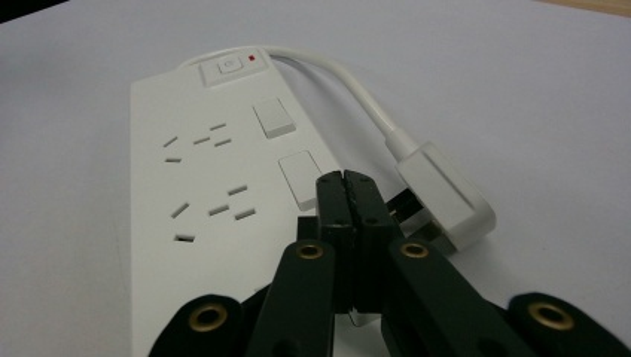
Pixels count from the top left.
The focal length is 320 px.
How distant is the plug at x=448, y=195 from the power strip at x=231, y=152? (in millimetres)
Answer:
90 millimetres
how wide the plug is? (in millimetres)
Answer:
16 millimetres
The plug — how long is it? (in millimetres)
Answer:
54 millimetres
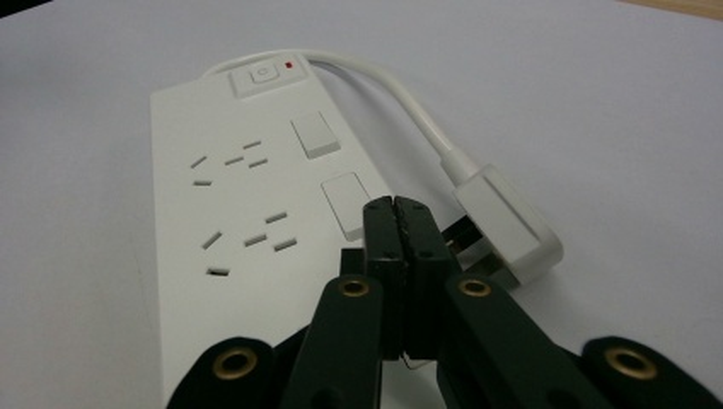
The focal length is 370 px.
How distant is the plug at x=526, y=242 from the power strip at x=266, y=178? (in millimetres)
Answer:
94 millimetres
